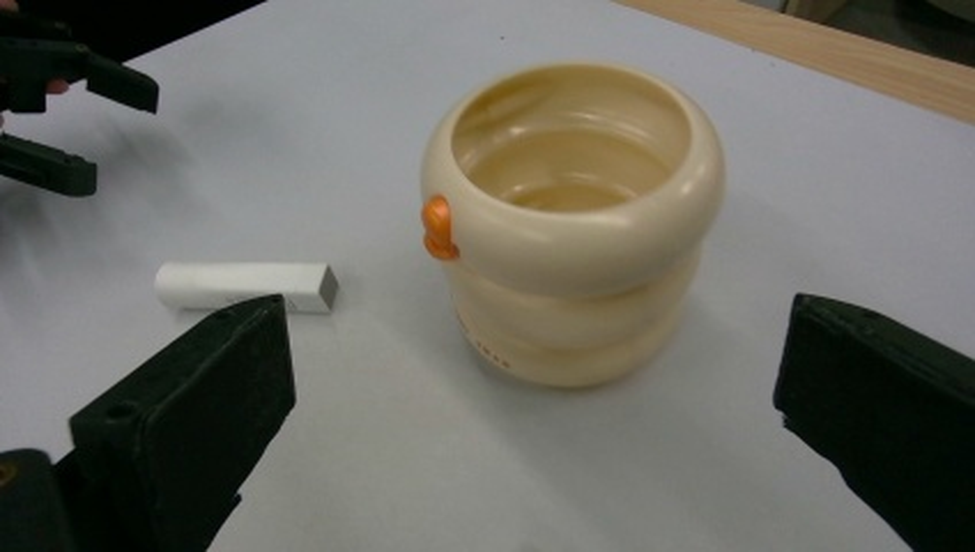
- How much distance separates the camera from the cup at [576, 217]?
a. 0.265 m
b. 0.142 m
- b
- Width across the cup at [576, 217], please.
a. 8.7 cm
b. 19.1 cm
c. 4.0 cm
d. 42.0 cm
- a
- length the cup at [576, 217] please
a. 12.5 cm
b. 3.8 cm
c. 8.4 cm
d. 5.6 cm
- a
